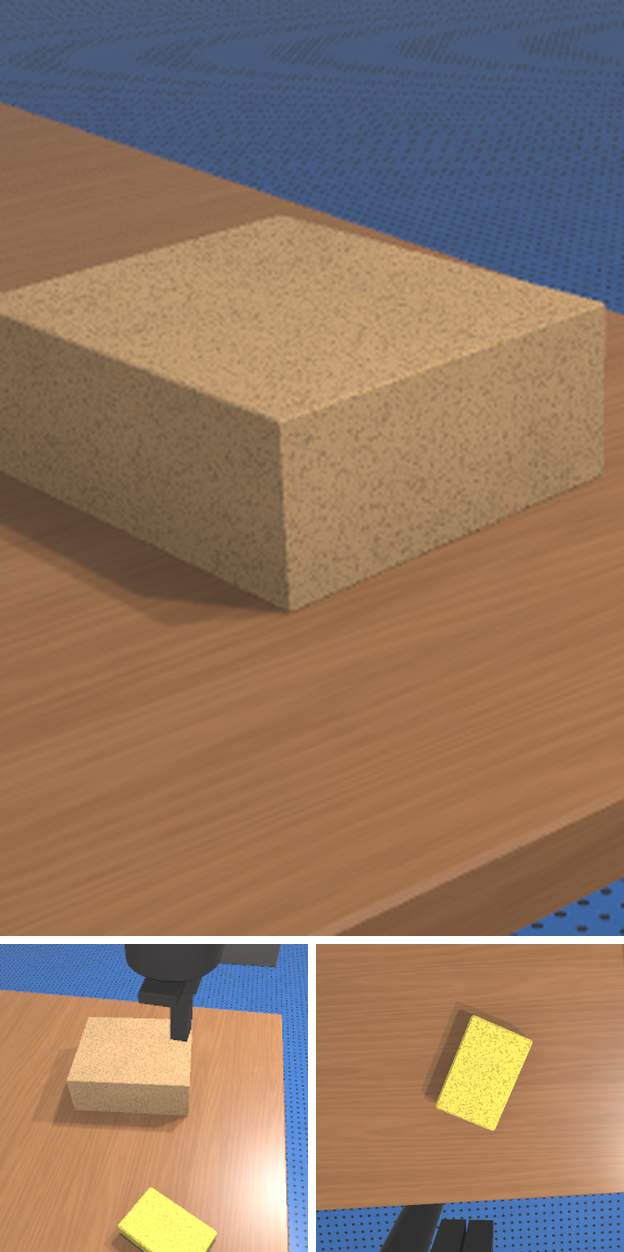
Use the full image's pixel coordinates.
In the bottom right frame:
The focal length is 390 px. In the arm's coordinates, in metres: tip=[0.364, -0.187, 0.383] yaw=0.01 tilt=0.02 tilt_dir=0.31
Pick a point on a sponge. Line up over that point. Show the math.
Sponge: pixel (483, 1072)
Going straight down, the gripper lands at: (491, 1084)
Offset right in the picture ≈ -0.008 m
Offset up in the picture ≈ 0.012 m
Picture right, in the arm's axes = (cos(yaw), sin(yaw)) = (cos(0.01), sin(0.01)) = (1.000, 0.010)
Picture up, in the arm's axes = (-sin(yaw), cos(yaw)) = (-0.010, 1.000)
Move = offset right · picture right + offset up · picture up = -0.008 · (1.000, 0.010) + 0.012 · (-0.010, 1.000) = (-0.008, 0.012) m
New position = tip + move = (0.364, -0.187) + (-0.008, 0.012) = (0.356, -0.175) m
Distance to move = √((-0.008)² + 0.012²) = 0.014 m
Already lined up (within 0.02 m)? 0.014 < 0.02, so yes
